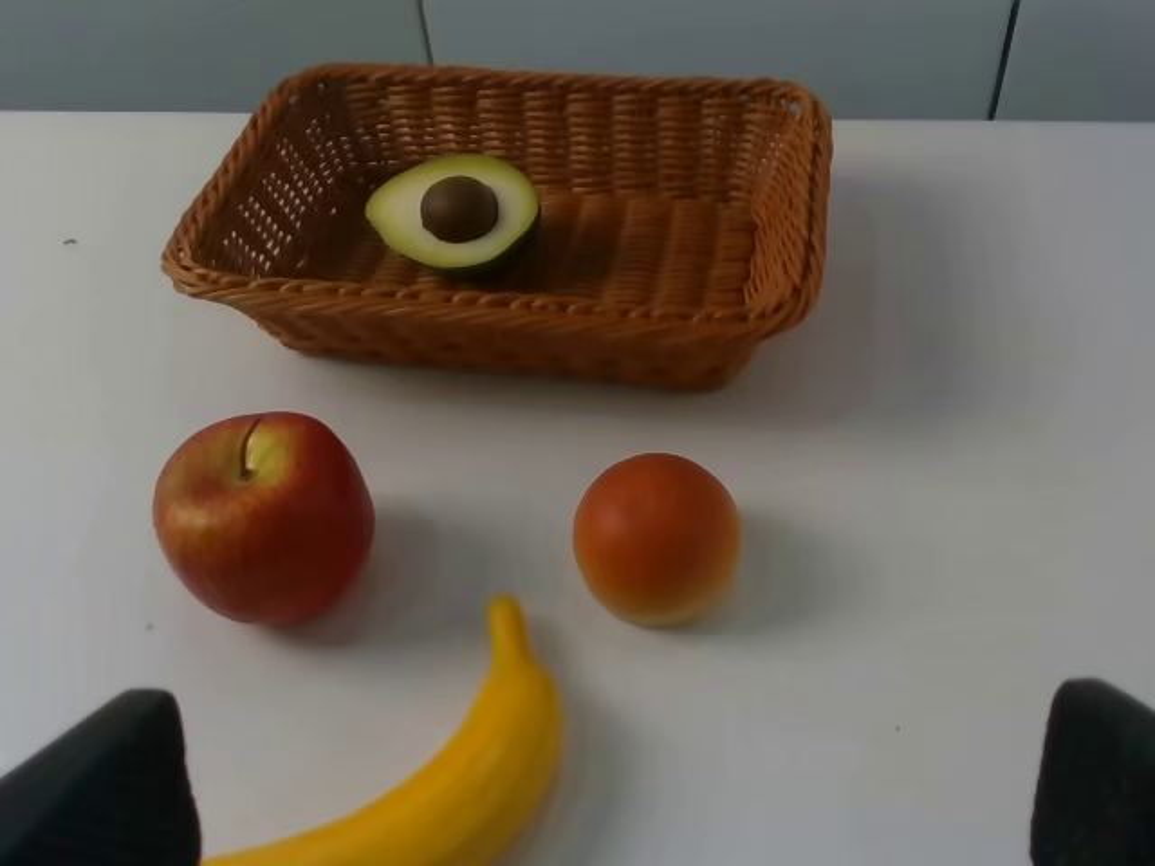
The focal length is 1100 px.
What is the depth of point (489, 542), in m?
0.47
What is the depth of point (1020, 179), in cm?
61.8
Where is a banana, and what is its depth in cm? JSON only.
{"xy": [443, 774], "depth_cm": 35.9}
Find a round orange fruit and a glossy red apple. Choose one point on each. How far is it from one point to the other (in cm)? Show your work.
Round orange fruit: at (659, 536), depth ≈ 40.3 cm
Glossy red apple: at (266, 518), depth ≈ 39.4 cm
Difference in the image plane ≈ 14.1 cm
Depth difference = 40.3 - 39.4 = 0.9 cm
Total distance = √(difference in the image plane² + depth difference²) = √(14.1² + 0.9²) = 14.1 cm
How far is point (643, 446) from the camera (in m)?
0.50
